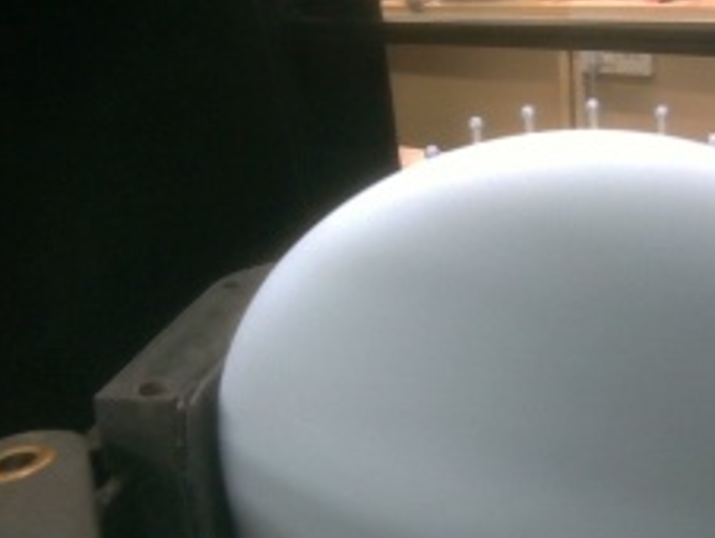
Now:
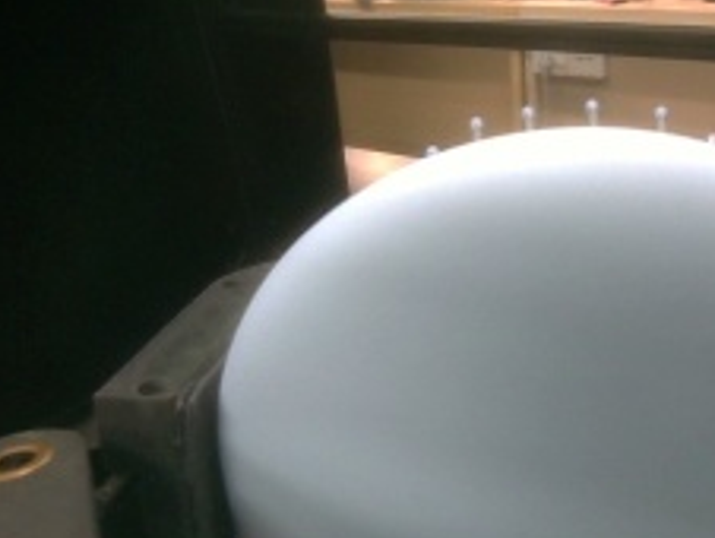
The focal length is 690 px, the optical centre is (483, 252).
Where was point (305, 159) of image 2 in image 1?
[357, 160]
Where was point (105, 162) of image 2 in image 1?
[177, 163]
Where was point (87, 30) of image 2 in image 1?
[160, 38]
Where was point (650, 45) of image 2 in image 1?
[698, 44]
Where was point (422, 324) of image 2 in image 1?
moved
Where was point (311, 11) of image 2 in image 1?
[368, 16]
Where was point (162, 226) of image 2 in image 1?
[228, 222]
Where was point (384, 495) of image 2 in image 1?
moved
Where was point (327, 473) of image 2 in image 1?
moved
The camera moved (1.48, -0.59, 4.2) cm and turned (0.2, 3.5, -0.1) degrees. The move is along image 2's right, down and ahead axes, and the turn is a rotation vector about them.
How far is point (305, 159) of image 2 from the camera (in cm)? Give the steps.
Same point in image 1: (357, 160)
Lens distortion: small
Without the rotation = (357, 160) rotated by (-0.2, -3.5, 0.1) degrees = (313, 161)
Disparity in x = 313 − 305 = 8 px, too small to triangulate
Depth by eye ≈ 138.8 cm
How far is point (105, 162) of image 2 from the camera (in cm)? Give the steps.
Same point in image 1: (177, 163)
Lens distortion: small
Without the rotation = (177, 163) rotated by (-0.2, -3.5, 0.1) degrees = (125, 162)
Disparity in x = 125 − 105 = 20 px
Pixels from centre = 125 − 483 = -358 px
Depth = (focal length × move right − pixels from centre × move ahead) / disparity = (690 × 1.48 − (-358) × 4.2) / 20 = (1021.2 − (-1503.6)) / 20 = 2524.8 / 20 = 126.2 cm
